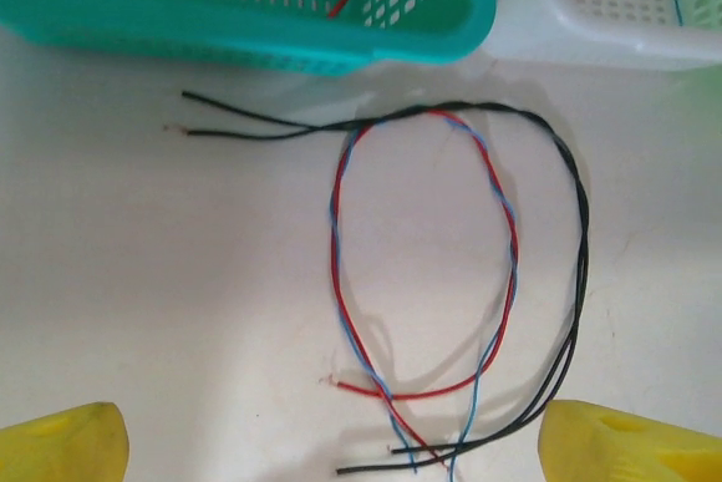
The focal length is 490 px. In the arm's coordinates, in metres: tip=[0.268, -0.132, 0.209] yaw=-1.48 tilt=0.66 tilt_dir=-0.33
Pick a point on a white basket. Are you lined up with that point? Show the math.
White basket: pixel (601, 21)
Going straight down, the gripper lands at: (230, 354)
Gap right in the picture ≈ 0.168 m
Gap up in the picture ≈ 0.163 m
Picture right, in the arm's axes = (cos(yaw), sin(yaw)) = (cos(-1.48), sin(-1.48)) = (0.091, -0.996)
Picture up, in the arm's axes = (-sin(yaw), cos(yaw)) = (0.996, 0.091)
Move = gap right * picture right + gap up * picture up = 0.168 * (0.091, -0.996) + 0.163 * (0.996, 0.091) = (0.178, -0.152) m
New position = tip + move = (0.268, -0.132) + (0.178, -0.152) = (0.446, -0.284) m
Length of the move = sqrt(0.178^2 + (-0.152)^2) = 0.234 m
Lined up (within 0.02 m)? 0.234 >= 0.02, so no
